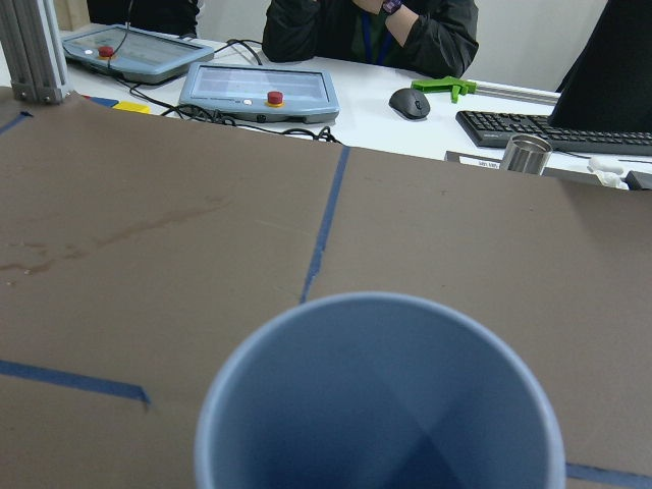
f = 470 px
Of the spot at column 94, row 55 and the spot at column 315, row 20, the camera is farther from the spot at column 315, row 20.
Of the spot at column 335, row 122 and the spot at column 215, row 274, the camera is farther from the spot at column 335, row 122.
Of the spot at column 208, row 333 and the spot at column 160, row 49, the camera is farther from the spot at column 160, row 49.
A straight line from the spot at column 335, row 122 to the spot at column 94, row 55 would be 518 millimetres long.
